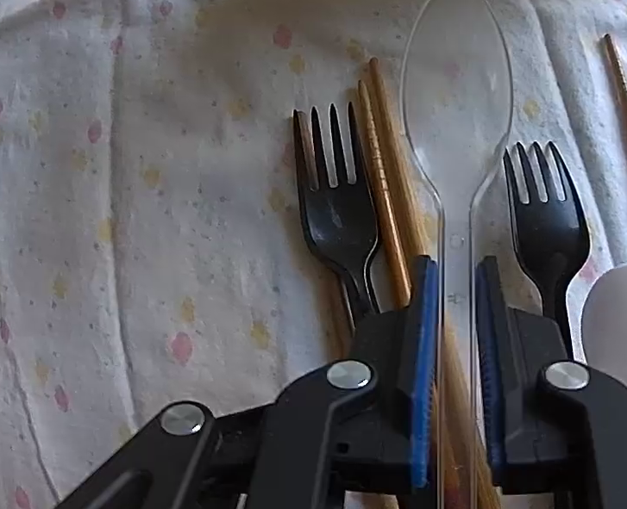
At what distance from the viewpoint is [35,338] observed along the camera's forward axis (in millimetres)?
191

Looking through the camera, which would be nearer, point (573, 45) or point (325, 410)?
point (325, 410)

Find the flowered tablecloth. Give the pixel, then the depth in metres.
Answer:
(130, 96), 0.201 metres

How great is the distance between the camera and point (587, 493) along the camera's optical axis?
5.7 centimetres

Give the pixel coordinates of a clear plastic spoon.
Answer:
[458, 79]

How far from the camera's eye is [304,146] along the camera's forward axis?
0.187 metres

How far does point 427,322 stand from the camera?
0.320 feet

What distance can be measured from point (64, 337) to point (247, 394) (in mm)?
76

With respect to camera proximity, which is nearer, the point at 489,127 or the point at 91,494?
the point at 91,494

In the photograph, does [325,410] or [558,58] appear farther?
[558,58]

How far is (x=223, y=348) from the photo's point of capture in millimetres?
181

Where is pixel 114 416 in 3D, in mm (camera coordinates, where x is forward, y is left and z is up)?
(182, 76, -62)

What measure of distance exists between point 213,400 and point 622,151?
0.174 metres

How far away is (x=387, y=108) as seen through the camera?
0.601 ft

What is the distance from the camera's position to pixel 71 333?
189 millimetres

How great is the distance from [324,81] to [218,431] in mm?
145

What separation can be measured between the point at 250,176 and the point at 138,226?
0.155 ft

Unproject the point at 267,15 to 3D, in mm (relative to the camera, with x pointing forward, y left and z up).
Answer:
(199, 22, 94)

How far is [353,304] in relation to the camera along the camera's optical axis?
0.175 m
